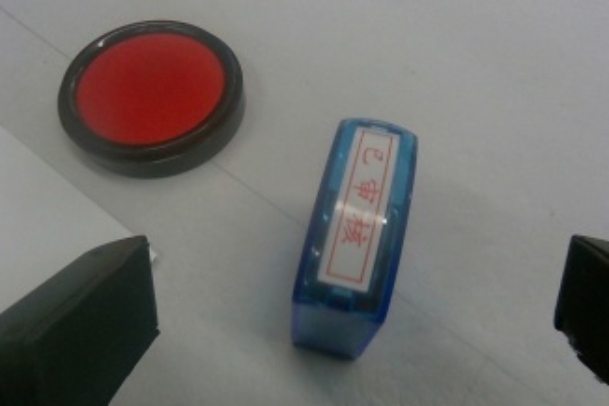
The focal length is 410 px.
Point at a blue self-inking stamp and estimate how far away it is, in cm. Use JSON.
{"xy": [346, 275], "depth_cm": 7.9}
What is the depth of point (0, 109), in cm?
16.3
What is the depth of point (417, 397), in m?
0.122
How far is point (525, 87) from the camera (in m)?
0.173
